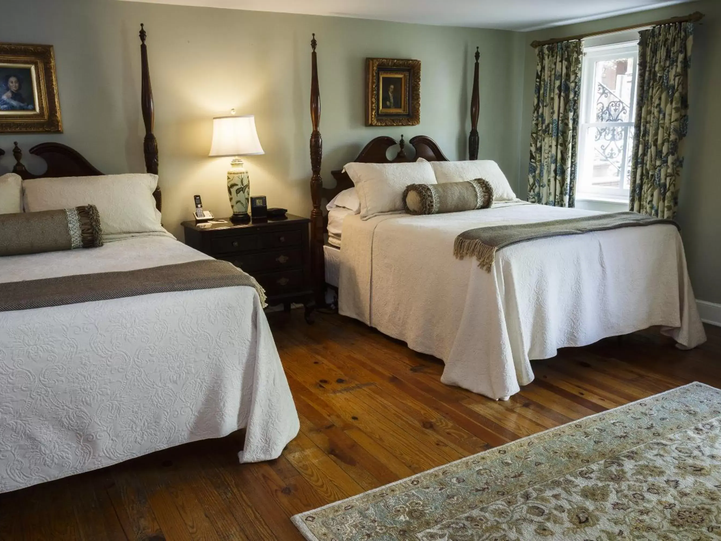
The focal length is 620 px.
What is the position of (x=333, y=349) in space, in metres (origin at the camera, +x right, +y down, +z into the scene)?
(-0.17, 0.49, 3.80)

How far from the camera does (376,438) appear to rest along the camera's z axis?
2.66 metres

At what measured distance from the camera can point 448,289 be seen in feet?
10.9

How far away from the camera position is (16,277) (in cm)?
254

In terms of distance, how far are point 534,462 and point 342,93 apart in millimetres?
3134

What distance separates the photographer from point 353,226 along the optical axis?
416cm

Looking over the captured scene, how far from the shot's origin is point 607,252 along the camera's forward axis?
3.39m

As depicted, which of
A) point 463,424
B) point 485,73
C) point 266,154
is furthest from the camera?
point 485,73

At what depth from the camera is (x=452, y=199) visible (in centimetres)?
404

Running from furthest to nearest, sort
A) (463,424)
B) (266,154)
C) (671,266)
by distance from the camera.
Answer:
(266,154), (671,266), (463,424)

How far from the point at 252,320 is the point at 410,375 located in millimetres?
1209

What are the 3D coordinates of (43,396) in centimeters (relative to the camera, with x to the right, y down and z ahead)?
(-107, 43, 210)

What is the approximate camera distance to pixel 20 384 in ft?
6.77

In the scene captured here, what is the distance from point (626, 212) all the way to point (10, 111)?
3709 millimetres

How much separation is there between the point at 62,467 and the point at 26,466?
112mm

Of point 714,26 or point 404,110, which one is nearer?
point 714,26

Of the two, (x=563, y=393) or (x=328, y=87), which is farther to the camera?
(x=328, y=87)

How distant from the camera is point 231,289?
2.40 metres

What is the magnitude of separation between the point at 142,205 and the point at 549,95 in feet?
10.8

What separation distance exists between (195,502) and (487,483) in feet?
3.48

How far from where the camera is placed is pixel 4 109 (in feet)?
11.8

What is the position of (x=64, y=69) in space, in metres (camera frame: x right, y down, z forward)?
(-1.77, -1.20, 3.72)

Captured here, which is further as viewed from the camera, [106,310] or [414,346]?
[414,346]
